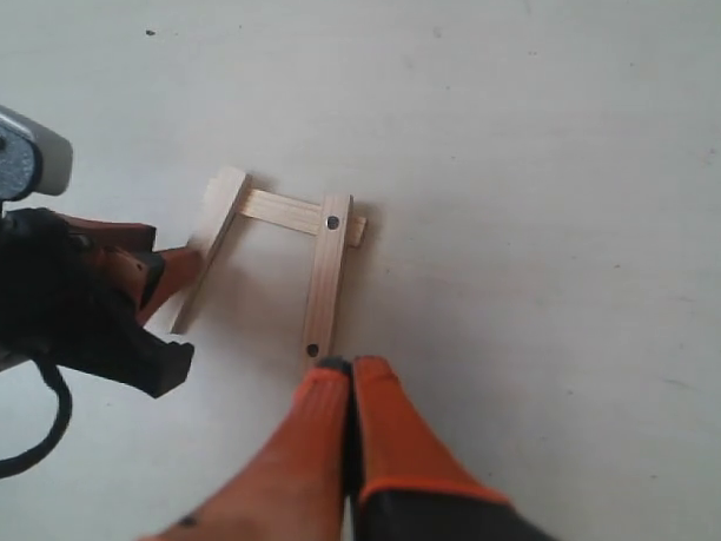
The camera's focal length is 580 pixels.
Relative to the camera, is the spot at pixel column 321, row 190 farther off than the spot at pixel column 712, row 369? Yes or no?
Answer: yes
